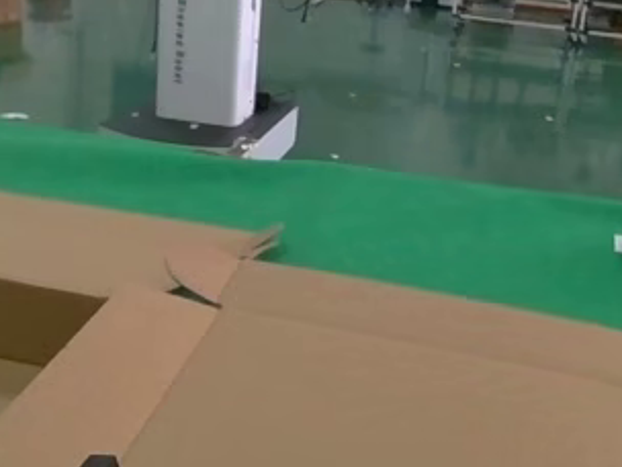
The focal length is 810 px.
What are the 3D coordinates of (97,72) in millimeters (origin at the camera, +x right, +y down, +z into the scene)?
(-1125, -849, 4203)

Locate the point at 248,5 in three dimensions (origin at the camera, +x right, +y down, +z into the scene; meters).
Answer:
(-0.197, -0.724, 2.493)

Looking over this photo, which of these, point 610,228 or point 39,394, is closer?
point 39,394

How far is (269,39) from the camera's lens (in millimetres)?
5176

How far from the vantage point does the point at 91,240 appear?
2.021ft

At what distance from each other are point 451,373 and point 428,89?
4014 millimetres

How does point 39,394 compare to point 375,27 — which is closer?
point 39,394

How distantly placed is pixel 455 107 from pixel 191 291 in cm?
371.7

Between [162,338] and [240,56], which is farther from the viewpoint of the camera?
[240,56]

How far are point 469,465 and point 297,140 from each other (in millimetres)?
3075

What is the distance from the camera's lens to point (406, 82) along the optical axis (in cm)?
444.6

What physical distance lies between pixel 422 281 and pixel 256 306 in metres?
0.156

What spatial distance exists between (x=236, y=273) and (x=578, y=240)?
0.321 metres

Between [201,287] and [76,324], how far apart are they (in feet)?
0.282

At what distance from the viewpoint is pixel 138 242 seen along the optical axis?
0.626 metres

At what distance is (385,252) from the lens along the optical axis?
0.665 meters

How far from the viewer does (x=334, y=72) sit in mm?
4516

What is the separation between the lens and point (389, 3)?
6.481m

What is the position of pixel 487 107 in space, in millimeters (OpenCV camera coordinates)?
(925, -657, 4117)

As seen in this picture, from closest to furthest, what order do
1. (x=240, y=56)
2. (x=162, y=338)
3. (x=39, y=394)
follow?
(x=39, y=394), (x=162, y=338), (x=240, y=56)

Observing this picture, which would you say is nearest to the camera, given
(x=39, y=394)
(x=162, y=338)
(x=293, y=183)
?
(x=39, y=394)

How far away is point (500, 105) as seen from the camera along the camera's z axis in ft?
13.683

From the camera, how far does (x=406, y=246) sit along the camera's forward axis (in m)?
0.675
